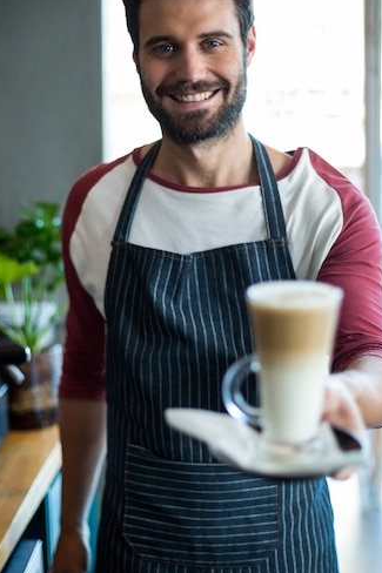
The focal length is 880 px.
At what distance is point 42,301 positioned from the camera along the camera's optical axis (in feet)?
8.27

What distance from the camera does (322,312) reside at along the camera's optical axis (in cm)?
76

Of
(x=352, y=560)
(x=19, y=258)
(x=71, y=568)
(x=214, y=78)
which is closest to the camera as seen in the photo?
(x=214, y=78)

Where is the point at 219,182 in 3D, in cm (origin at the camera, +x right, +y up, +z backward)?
(5, 17, -144)

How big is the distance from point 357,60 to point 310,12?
30 cm

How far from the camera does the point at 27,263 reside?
232 centimetres

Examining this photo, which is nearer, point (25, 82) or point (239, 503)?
point (239, 503)

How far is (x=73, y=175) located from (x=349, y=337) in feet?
5.53

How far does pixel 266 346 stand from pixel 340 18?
133 inches

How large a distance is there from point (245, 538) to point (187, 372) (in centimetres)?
28

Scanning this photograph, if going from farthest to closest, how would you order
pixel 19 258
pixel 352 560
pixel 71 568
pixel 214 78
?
pixel 352 560
pixel 19 258
pixel 71 568
pixel 214 78

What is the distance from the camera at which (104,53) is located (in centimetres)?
263

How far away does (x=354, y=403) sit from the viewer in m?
0.87

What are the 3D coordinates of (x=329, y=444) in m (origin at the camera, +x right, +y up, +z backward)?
(0.13, -0.15, -0.83)

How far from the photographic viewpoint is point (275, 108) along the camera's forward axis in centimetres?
389

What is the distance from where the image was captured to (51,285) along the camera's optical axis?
94.4 inches

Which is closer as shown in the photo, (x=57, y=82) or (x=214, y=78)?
(x=214, y=78)

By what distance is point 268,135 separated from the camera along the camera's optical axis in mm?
3904

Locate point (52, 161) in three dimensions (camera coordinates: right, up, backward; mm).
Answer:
(-426, 384, -2698)

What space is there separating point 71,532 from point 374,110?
2.85 m

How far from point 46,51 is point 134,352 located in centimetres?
150

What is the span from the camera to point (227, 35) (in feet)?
4.38

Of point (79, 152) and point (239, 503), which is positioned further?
point (79, 152)
